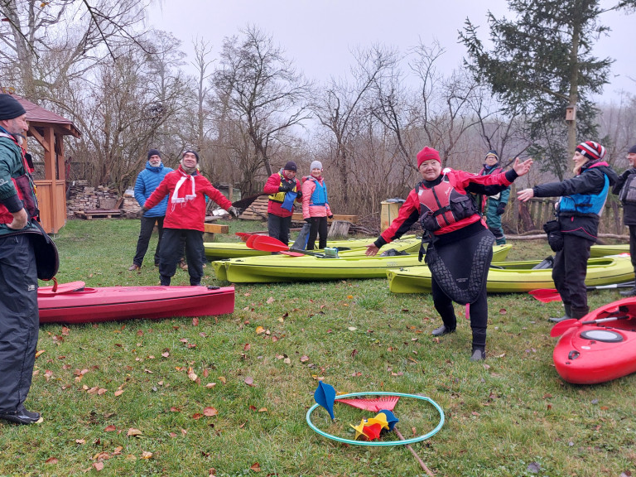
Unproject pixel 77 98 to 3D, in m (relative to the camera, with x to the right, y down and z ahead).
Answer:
(-9.25, -5.39, 19.08)

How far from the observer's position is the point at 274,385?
3.59m

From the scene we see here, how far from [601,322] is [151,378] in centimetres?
373

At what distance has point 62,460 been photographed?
2646mm

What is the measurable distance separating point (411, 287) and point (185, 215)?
2872 mm

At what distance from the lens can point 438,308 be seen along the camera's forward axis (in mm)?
4552

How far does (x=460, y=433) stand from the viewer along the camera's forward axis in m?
2.96

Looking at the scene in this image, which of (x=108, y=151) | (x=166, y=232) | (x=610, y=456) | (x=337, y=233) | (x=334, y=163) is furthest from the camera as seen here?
(x=108, y=151)

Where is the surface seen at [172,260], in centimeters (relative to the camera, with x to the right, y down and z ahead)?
(-172, 26, 590)

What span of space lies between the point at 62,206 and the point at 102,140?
5.97 metres

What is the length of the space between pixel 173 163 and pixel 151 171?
46.4 ft

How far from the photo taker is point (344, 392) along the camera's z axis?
3.53 metres

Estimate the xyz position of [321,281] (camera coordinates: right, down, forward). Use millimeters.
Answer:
(51, 602, 7044)

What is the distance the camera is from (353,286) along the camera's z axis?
6670mm

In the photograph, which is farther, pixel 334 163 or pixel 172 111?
pixel 172 111

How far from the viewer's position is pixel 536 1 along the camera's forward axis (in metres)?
13.1

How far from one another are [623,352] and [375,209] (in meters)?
10.9

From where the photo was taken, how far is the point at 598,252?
29.6 feet

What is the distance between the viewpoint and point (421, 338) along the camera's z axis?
182 inches

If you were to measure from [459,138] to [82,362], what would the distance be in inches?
521

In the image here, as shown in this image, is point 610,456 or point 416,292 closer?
point 610,456

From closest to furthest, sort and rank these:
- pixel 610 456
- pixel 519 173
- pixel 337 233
pixel 610 456 < pixel 519 173 < pixel 337 233

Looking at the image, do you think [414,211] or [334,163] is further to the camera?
[334,163]
